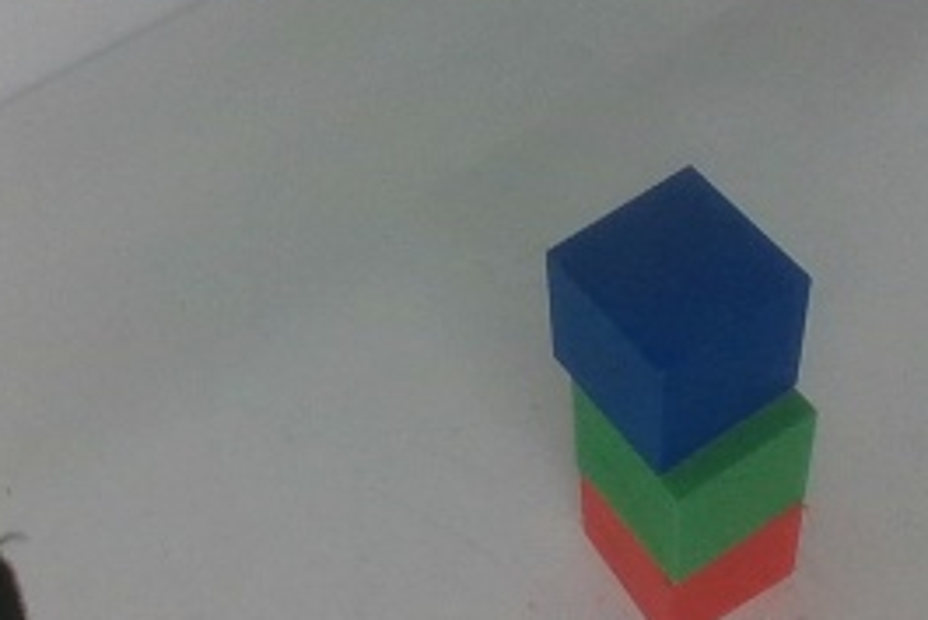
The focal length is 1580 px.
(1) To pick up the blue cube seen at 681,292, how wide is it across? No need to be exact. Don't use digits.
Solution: Sixty-eight millimetres.
